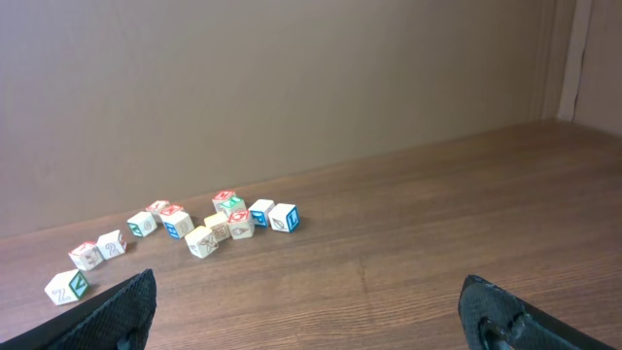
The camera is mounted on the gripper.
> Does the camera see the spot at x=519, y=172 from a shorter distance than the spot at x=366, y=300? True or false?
false
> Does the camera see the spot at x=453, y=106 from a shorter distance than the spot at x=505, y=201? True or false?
false
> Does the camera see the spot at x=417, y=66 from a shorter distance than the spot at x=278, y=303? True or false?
false
